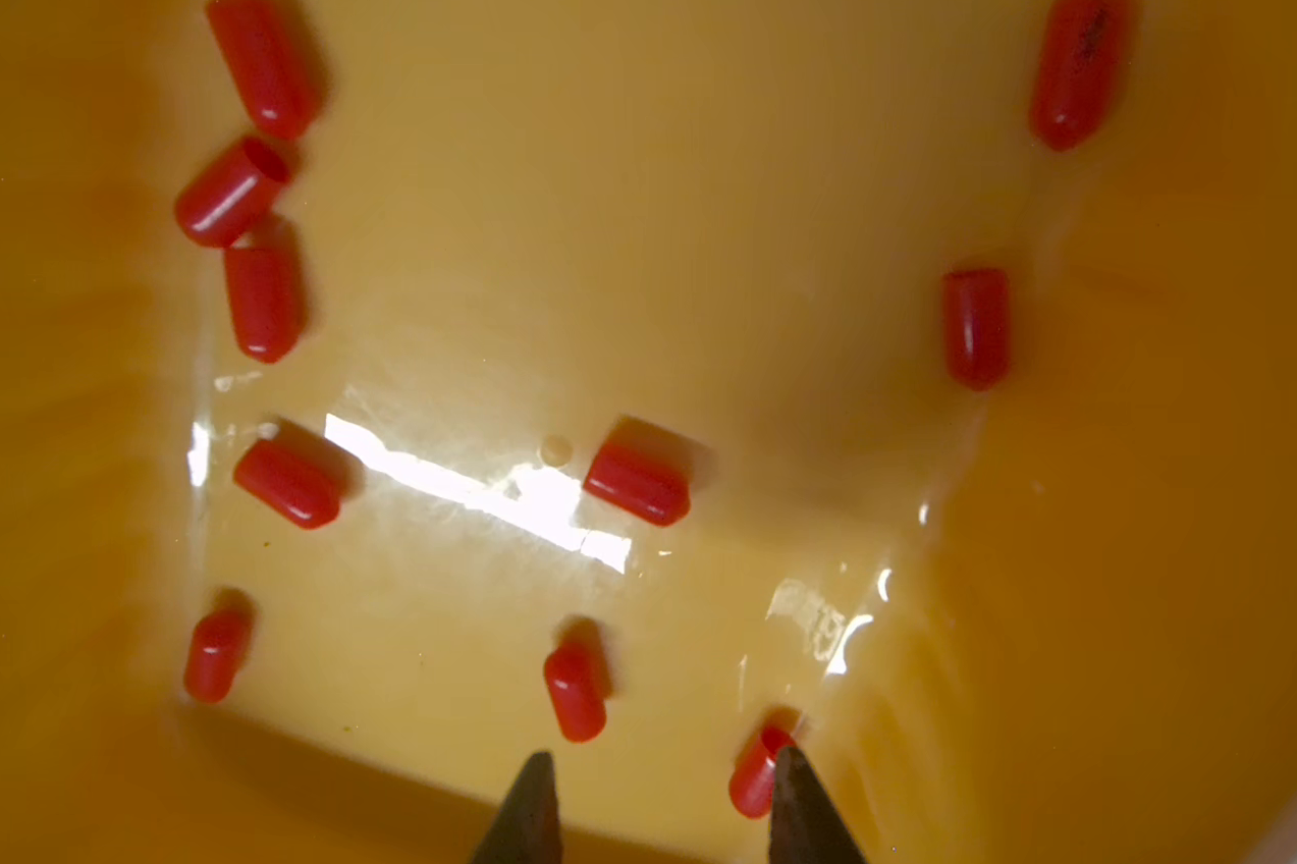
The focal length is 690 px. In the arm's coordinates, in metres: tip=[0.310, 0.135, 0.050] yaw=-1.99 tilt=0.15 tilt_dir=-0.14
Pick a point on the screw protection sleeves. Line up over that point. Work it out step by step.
Screw protection sleeves: pixel (637, 487)
Where the gripper would land: (673, 608)
Error right in the image ≈ -0.007 m
Error up in the image ≈ 0.026 m
Image right, in the arm's axes = (cos(yaw), sin(yaw)) = (cos(-1.99), sin(-1.99)) = (-0.407, -0.913)
Image up, in the arm's axes = (-sin(yaw), cos(yaw)) = (0.913, -0.407)
Move = error right × image right + error up × image up = -0.007 × (-0.407, -0.913) + 0.026 × (0.913, -0.407) = (0.027, -0.004) m
Goal = tip + move = (0.310, 0.135) + (0.027, -0.004) = (0.337, 0.131) m
Length of the move = √(0.027² + (-0.004)²) = 0.027 m
Lined up before moving (within 0.02 m)? 0.027 ≥ 0.02, so no
